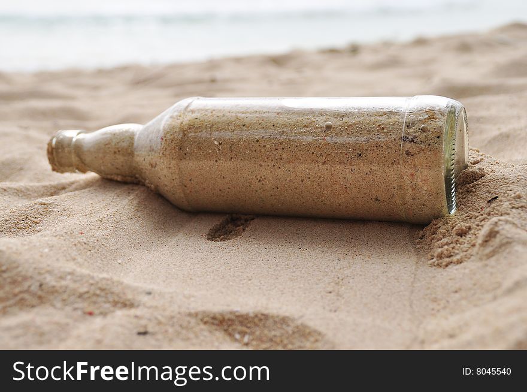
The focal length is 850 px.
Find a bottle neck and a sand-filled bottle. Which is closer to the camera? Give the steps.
Bottle neck: at (96, 151), depth ≈ 50.0 cm
Sand-filled bottle: at (287, 155), depth ≈ 44.4 cm
Depths: 44.4 < 50.0
Closer to the camera: sand-filled bottle
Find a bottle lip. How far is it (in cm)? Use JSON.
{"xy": [62, 150], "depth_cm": 50.9}
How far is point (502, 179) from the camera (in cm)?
43.8
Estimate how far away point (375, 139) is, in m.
0.430
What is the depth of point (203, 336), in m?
0.368
